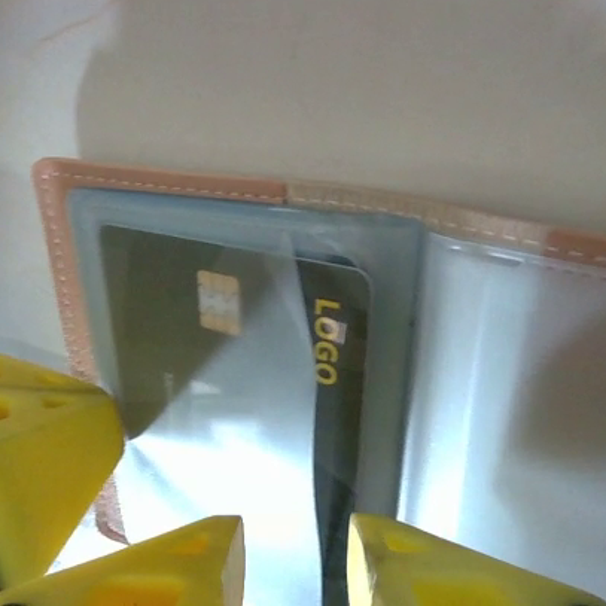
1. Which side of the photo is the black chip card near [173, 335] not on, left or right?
Right.
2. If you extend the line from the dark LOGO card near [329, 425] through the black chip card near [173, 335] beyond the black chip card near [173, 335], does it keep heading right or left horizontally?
Left.
